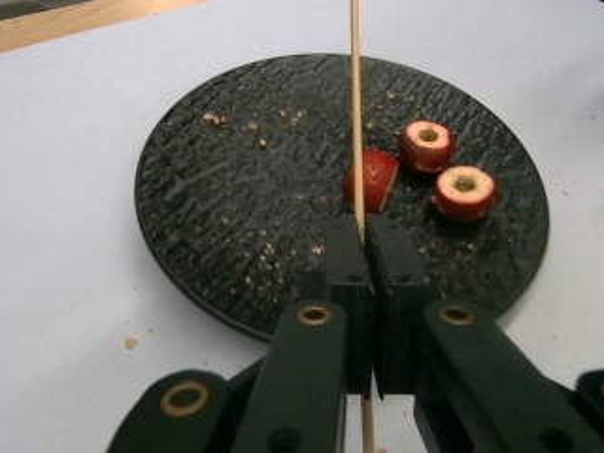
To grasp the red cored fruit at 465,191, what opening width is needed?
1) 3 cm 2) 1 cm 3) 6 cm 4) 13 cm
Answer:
1
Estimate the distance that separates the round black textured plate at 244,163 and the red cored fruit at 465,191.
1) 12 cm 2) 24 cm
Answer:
1
